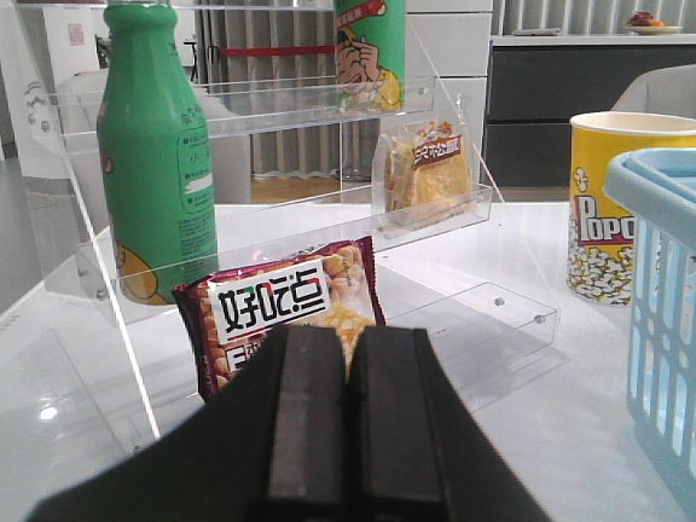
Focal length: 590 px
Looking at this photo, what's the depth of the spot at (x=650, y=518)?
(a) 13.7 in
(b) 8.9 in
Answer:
a
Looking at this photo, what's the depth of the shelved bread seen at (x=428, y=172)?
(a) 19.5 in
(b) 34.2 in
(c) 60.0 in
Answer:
a
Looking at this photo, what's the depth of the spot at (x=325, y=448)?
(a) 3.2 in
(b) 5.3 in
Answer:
a
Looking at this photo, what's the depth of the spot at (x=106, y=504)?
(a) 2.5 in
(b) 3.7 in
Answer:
a
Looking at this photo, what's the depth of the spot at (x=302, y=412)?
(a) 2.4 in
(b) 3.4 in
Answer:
b
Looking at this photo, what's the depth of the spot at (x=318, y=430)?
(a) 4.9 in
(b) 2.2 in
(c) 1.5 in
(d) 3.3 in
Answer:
d
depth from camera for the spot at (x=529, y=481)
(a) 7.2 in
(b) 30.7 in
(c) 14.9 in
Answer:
c
